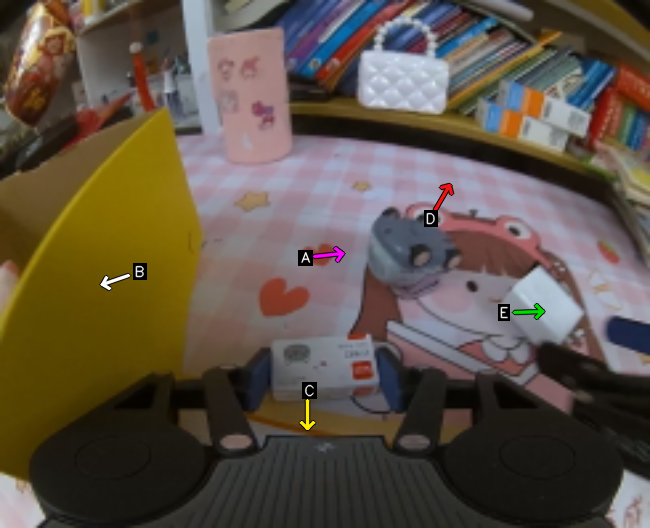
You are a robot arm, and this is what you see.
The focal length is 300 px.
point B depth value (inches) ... 3.7
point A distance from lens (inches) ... 9.0
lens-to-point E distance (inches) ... 6.1
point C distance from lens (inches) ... 5.5
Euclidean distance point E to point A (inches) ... 5.9
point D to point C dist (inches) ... 11.0
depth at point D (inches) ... 11.9
